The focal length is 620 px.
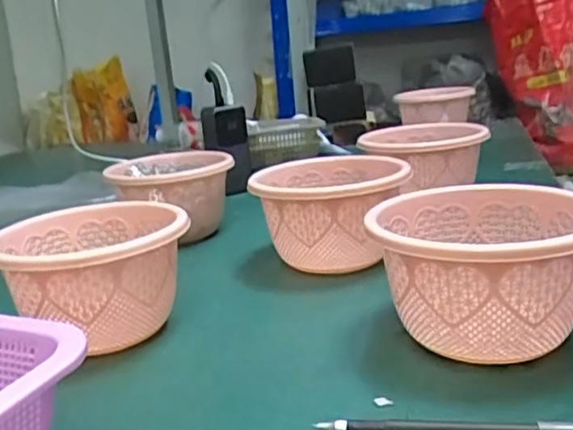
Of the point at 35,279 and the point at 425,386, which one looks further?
the point at 35,279

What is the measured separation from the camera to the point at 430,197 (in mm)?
464

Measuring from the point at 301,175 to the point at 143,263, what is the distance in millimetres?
256

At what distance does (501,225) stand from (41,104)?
7.131 feet

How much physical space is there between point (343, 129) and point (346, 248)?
72.5 cm

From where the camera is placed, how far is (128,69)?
2191mm

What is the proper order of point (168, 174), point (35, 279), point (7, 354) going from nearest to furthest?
1. point (7, 354)
2. point (35, 279)
3. point (168, 174)

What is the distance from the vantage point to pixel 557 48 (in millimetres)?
2407

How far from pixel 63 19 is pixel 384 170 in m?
1.849

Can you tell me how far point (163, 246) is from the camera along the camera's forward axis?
0.429 metres

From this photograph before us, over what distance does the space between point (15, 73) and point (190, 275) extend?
77.78 inches

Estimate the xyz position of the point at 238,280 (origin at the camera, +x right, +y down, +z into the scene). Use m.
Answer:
(-0.043, 0.060, 0.558)

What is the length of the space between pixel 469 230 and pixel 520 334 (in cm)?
11.9

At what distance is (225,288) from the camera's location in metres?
0.543

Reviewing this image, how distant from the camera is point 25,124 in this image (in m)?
2.343

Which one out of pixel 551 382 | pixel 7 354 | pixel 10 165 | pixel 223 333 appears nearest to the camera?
pixel 7 354

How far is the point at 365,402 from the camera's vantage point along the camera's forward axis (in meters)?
0.359

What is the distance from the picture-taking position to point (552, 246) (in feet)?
1.100

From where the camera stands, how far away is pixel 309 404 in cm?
36.3

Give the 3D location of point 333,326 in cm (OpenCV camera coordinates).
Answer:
(3.4, 8.2, 45.3)

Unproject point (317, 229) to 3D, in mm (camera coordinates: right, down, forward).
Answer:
(26, 12, 526)

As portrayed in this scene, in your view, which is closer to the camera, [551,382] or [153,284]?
[551,382]

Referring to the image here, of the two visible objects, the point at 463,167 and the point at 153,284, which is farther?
the point at 463,167
